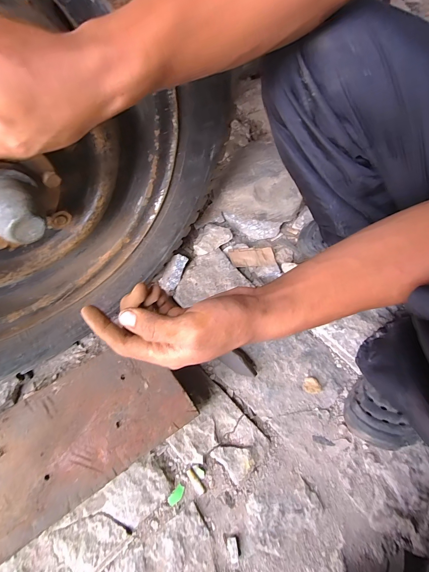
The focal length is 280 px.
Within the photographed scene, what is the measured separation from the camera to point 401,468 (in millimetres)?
435

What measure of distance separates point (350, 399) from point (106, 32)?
54.1 centimetres

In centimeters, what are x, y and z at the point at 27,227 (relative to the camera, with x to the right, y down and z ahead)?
(-16.1, -5.1, 24.3)

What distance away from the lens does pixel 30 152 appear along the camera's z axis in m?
0.20

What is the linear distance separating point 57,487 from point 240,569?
10.54 inches

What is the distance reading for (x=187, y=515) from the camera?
1.376 feet

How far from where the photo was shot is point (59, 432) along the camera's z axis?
391 mm

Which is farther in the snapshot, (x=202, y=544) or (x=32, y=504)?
(x=202, y=544)

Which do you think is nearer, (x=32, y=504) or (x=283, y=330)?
(x=283, y=330)

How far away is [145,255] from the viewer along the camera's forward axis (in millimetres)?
500

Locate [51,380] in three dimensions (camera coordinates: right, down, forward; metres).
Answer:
(-0.296, 0.170, 0.523)

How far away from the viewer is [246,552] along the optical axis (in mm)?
404

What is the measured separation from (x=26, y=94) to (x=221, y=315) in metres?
0.19

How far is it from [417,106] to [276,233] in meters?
0.36

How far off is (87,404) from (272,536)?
316 mm

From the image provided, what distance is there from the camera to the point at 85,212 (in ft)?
1.23

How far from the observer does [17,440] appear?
1.269 feet

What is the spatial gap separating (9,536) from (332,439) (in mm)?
455

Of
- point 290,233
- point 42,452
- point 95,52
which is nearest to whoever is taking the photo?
point 95,52

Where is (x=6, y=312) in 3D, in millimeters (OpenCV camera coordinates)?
(-286, 35, 392)

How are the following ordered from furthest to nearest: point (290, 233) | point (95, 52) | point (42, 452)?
point (290, 233)
point (42, 452)
point (95, 52)

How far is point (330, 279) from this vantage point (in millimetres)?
250

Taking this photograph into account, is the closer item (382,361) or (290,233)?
(382,361)
